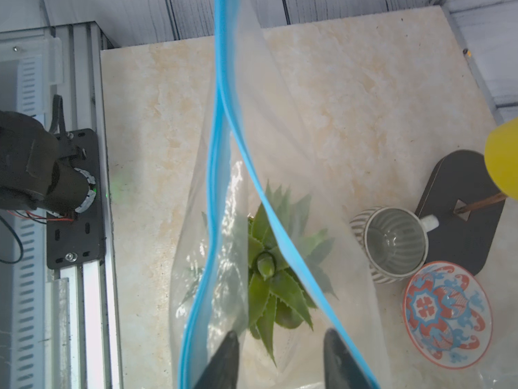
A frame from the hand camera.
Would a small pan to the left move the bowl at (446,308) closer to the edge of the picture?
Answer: yes
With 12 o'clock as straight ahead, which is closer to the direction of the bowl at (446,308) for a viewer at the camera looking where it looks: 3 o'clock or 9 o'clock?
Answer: 3 o'clock
